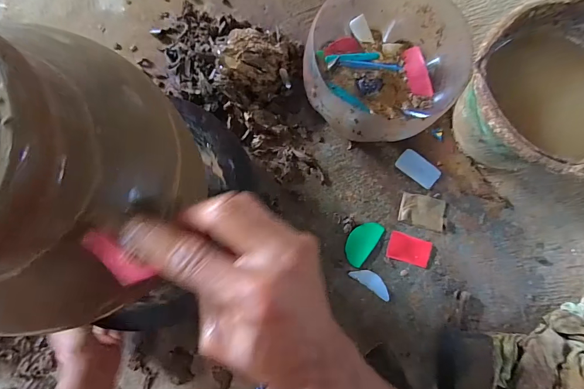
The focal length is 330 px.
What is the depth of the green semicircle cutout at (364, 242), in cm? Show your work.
Edges: (378, 223), (349, 263)
Physical size ≈ 8.8 cm
Apparent size = √((378 − 349)² + (263 − 223)²) = 49 px
Distance = focal length × physical size / apparent size = 330 × 8.8 / 49 = 59.3 cm
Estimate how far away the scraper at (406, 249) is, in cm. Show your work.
Edges: (387, 243), (431, 255)
Physical size ≈ 7.9 cm
Apparent size = √((431 − 387)² + (255 − 243)²) = 46 px
Distance = focal length × physical size / apparent size = 330 × 7.9 / 46 = 56.7 cm
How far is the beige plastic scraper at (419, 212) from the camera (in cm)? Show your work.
Edges: (399, 207), (445, 218)
Physical size ≈ 8.4 cm
Apparent size = √((445 − 399)² + (218 − 207)²) = 47 px
Distance = focal length × physical size / apparent size = 330 × 8.4 / 47 = 59.0 cm
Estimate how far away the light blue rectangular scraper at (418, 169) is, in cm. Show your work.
Edges: (400, 155), (436, 182)
Physical size ≈ 8.1 cm
Apparent size = √((436 − 400)² + (182 − 155)²) = 45 px
Distance = focal length × physical size / apparent size = 330 × 8.1 / 45 = 59.4 cm
